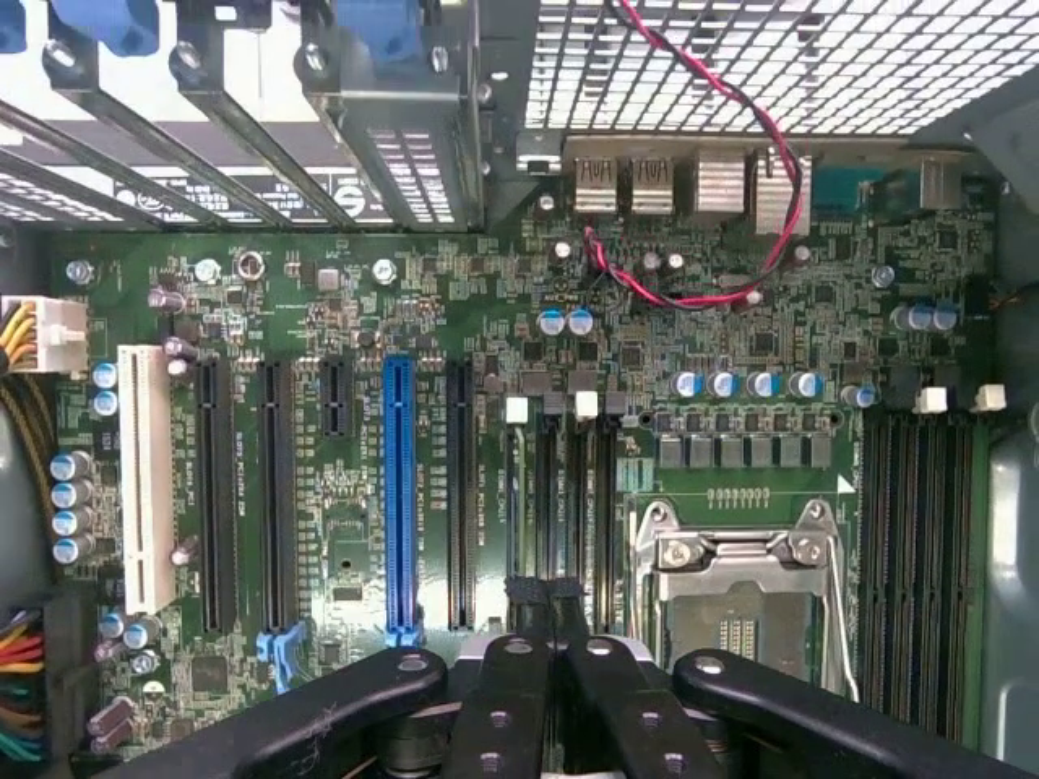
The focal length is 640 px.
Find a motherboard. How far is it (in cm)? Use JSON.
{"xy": [377, 426], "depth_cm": 21.9}
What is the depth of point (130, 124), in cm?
12.4
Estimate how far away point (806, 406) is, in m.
0.23
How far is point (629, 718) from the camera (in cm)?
8.3
